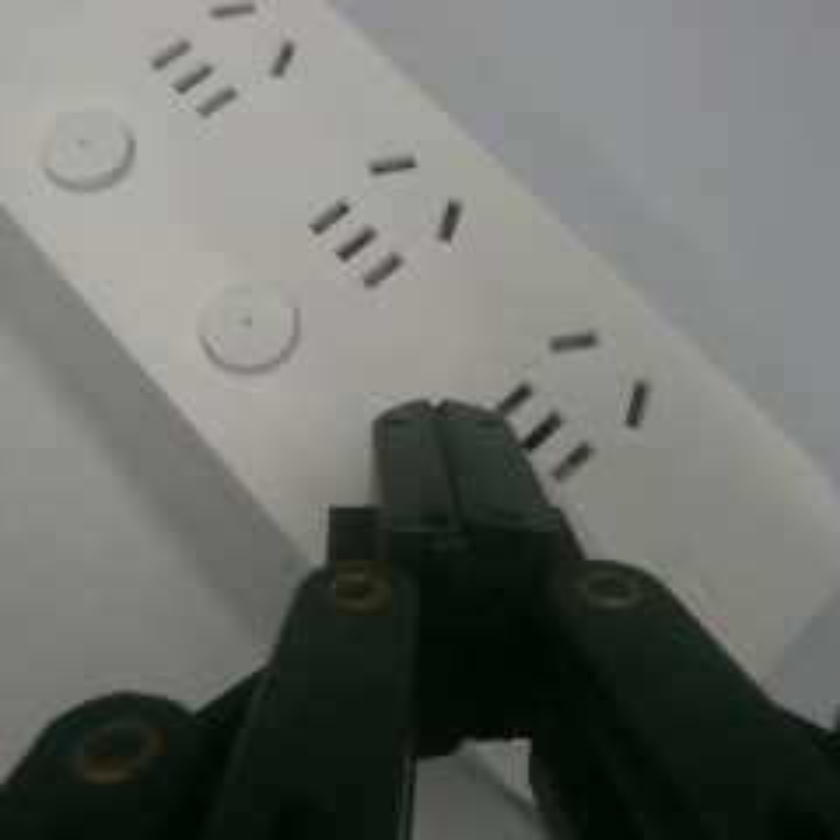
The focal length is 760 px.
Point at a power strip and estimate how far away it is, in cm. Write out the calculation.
Location: (327, 271)
Edges: (201, 437), (478, 146)
Size in the image = sqrt((478 - 201)**2 + (437 - 146)**2) = 402 px
Physical size ~ 6.7 cm
Depth = focal length * physical size / size in the image = 760 * 6.7 / 402 = 12.7 cm
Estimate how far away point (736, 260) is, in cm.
16.0
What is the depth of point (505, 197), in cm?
12.5
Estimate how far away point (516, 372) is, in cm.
11.6
